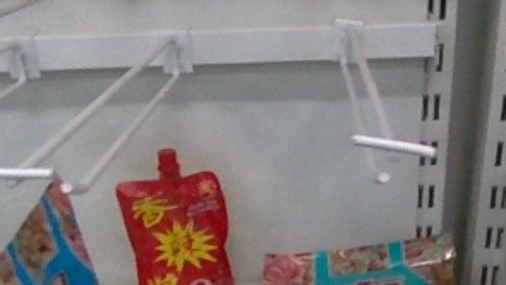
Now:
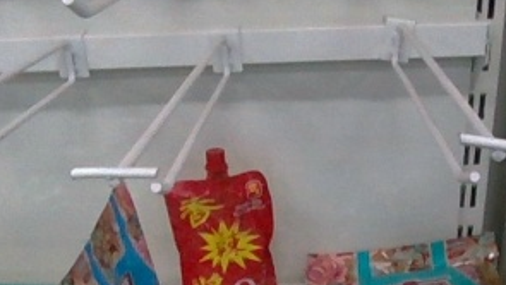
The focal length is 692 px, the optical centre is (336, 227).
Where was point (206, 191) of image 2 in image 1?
[159, 191]
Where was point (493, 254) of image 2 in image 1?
[450, 255]
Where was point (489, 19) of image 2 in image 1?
[440, 20]
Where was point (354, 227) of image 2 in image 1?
[312, 227]
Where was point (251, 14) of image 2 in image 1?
[201, 15]
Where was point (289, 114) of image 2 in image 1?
[242, 114]
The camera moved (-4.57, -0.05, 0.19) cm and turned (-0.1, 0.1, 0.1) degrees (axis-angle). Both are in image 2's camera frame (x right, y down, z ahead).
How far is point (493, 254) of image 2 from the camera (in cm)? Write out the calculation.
Same point in image 1: (450, 255)
Lens distortion: small
Without the rotation = (450, 255) rotated by (0.1, -0.1, -0.1) degrees = (449, 254)
Shift in x = 449 - 493 = -44 px
Pixels from centre = 449 - 336 = 113 px
Depth = (focal length * move right - pixels from centre * move ahead) / shift = (692 * (-4.57) - 113 * 0.19) / (-44) = (-3162.44 - 21.47) / (-44) = -3183.91 / (-44) = 72.4 cm
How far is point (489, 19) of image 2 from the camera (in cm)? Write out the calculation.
Same point in image 1: (440, 20)
Lens distortion: small
Without the rotation = (440, 20) rotated by (0.1, -0.1, -0.1) degrees = (438, 19)
Shift in x = 438 - 489 = -51 px
Pixels from centre = 438 - 336 = 102 px
Depth = (focal length * move right - pixels from centre * move ahead) / shift = (692 * (-4.57) - 102 * 0.19) / (-51) = (-3162.44 - 19.38) / (-51) = -3181.82 / (-51) = 62.4 cm
